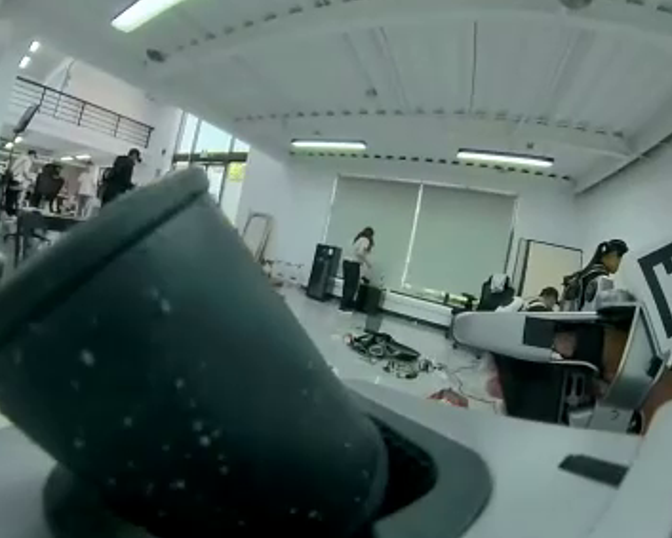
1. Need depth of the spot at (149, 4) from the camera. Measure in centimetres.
131.0 cm
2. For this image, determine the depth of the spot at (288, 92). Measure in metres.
3.268 m
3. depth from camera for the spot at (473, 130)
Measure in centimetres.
336.5 cm
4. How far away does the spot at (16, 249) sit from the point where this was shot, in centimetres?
185.7 cm
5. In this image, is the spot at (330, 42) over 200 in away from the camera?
no
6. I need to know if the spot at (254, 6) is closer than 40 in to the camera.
no
